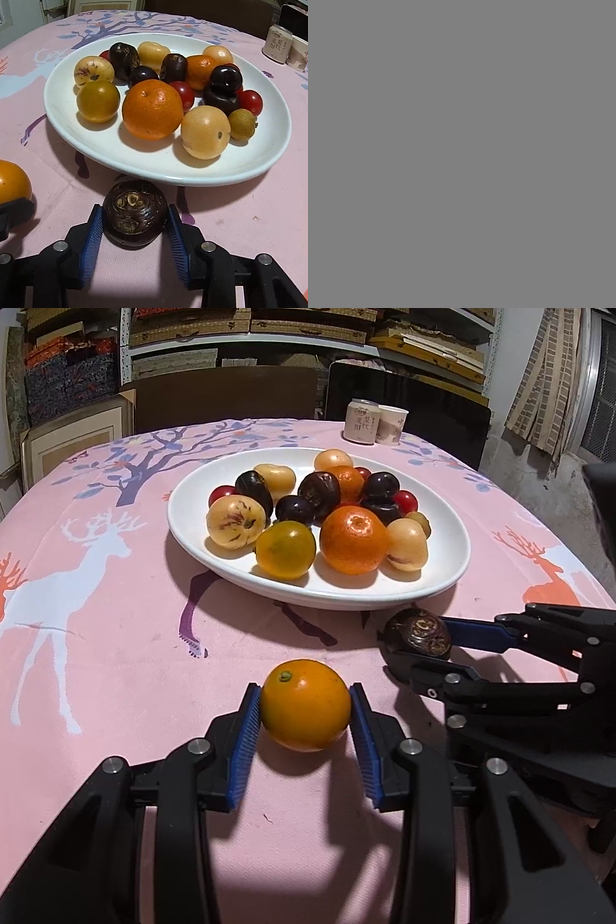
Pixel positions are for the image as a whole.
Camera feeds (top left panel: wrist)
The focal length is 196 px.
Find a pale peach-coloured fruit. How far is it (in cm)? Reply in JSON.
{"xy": [206, 132], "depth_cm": 12.8}
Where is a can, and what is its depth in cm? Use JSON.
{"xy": [276, 44], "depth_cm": 30.6}
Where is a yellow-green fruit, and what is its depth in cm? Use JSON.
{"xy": [97, 100], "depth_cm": 14.7}
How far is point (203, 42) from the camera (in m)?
0.24
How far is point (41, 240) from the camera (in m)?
0.12
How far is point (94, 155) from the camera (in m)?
0.11
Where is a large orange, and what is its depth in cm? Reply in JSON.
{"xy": [152, 108], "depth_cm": 13.1}
